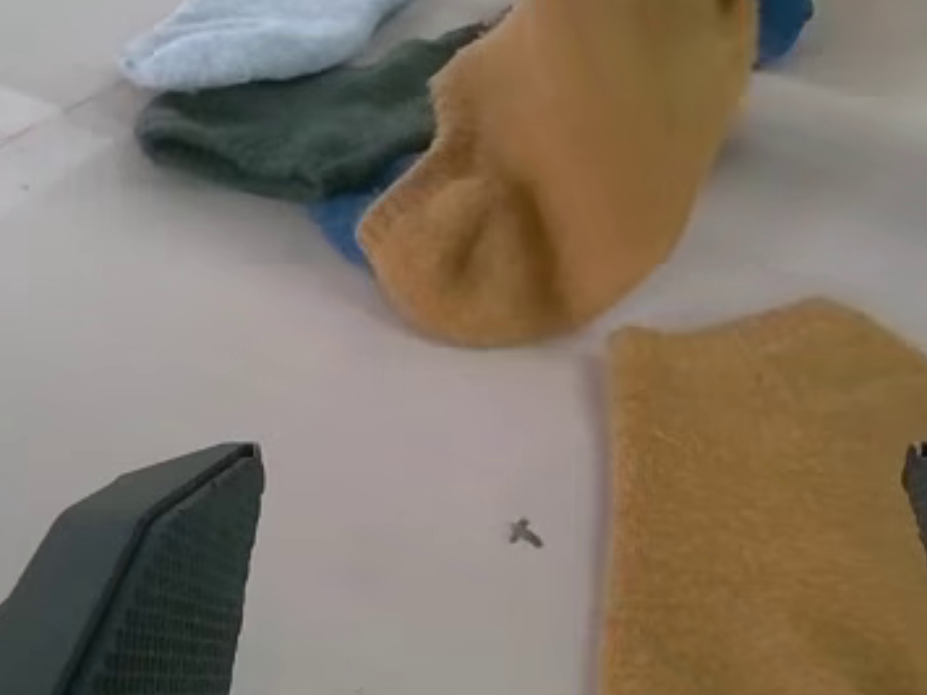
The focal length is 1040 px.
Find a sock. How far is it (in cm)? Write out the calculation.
Location: (583, 116)
Endpoints: (456, 58), (699, 184)
Size in pixels = √((699 − 456)² + (184 − 58)²) = 274 px
Real size ≈ 7.0 cm
Depth = focal length × real size ÷ size in pixels = 1040 × 7.0 ÷ 274 = 26.6 cm
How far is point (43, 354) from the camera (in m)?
0.250
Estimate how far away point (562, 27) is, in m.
0.236
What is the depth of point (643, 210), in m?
0.260
